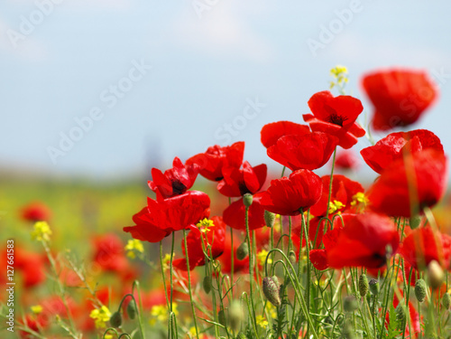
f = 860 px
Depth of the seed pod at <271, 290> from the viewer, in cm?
Measured from the camera, the seed pod at <271, 290> is 59.1 cm away.
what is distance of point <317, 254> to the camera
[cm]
Point <317, 254> is at a depth of 60.9 cm.
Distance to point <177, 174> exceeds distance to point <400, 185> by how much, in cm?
Along the viewing axis, point <177, 174> lies beyond point <400, 185> by 15.3 cm.
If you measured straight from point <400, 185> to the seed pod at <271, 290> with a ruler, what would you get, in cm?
The distance of point <400, 185> from the seed pod at <271, 290> is about 12.8 cm.
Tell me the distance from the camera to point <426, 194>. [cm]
The camera is separated from point <426, 194> by 51.9 cm.
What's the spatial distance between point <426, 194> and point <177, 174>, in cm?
In the real scene, point <426, 194> and point <177, 174> are separated by 21.8 cm, point to point.
